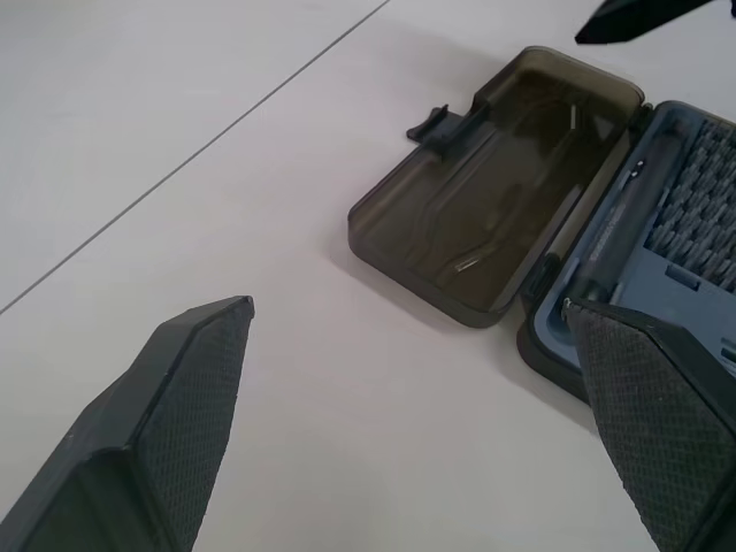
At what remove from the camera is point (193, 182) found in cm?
23.3

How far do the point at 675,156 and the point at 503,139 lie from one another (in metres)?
0.086

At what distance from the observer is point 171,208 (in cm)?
22.3

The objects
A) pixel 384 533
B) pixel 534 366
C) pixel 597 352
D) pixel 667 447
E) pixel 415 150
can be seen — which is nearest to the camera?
pixel 667 447

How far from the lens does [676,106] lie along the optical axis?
0.820ft

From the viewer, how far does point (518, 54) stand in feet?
0.946

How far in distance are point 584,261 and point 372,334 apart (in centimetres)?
9.3

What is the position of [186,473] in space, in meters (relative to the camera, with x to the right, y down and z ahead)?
(-0.027, 0.029, 0.067)

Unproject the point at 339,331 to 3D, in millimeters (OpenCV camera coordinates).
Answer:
(-12, 22, 189)

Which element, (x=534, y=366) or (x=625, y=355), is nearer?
(x=625, y=355)

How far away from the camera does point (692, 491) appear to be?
6.2cm

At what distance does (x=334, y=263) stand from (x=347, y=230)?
0.017 meters

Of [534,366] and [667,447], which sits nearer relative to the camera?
[667,447]

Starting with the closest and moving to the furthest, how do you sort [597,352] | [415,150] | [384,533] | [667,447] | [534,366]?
1. [667,447]
2. [597,352]
3. [384,533]
4. [534,366]
5. [415,150]

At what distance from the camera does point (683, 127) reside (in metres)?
0.241

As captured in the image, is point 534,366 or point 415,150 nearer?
point 534,366

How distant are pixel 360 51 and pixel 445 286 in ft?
0.651

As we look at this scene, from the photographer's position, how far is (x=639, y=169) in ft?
0.727

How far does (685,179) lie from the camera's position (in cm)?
22.5

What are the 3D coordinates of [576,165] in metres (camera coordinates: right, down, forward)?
(0.111, -0.060, 0.241)

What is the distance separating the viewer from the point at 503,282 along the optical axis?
198 millimetres

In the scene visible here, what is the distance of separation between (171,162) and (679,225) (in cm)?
25.5
